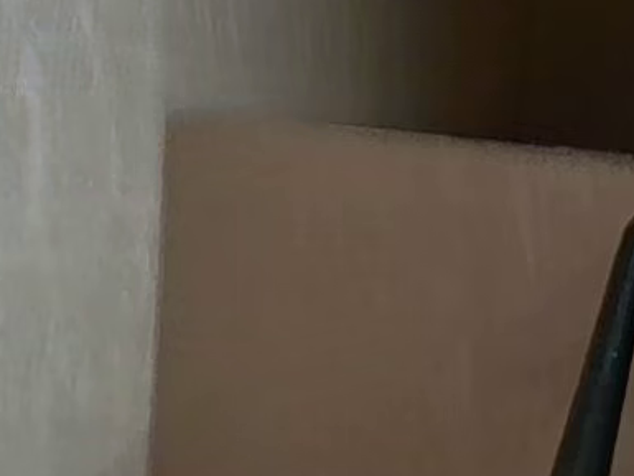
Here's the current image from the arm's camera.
how much further is the spot at pixel column 96, row 121 than the spot at pixel column 460, row 177 from the cam
[A] 61 millimeters
[B] 128 millimeters

A

What's the camera's distance to the spot at pixel column 172, row 303?
[A] 251 millimeters
[B] 179 millimeters
[C] 128 millimeters

A

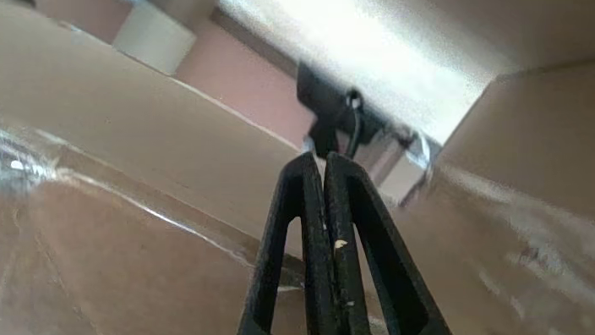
What's the camera's distance to the spot at pixel column 295, row 1?
[A] 222 millimeters
[B] 677 millimeters
[C] 388 millimeters

B

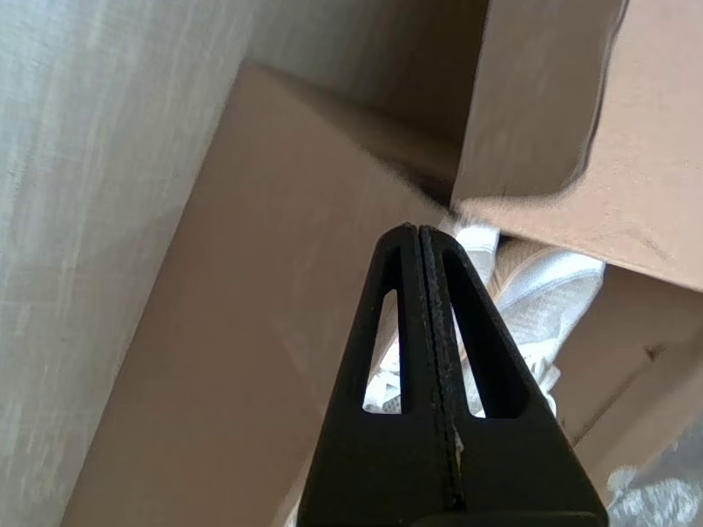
What's the camera's distance to the spot at pixel column 196, row 450?
[A] 419 millimeters
[B] 219 millimeters

B

